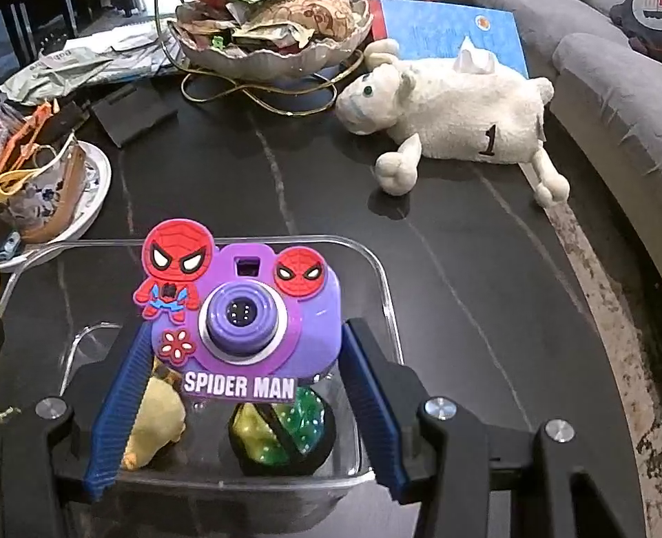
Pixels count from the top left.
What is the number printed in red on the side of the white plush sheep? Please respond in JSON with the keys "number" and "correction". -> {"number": 1, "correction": "The number is printed in black, not red."}
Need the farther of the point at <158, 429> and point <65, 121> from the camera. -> point <65, 121>
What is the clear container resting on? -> The dark, veined tabletop.
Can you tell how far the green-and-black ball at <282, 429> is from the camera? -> 21.9 cm
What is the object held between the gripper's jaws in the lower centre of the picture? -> It is a purple toy camera with Spider-Man decorations.
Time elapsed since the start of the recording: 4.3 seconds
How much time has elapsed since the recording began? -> 4.3 seconds.
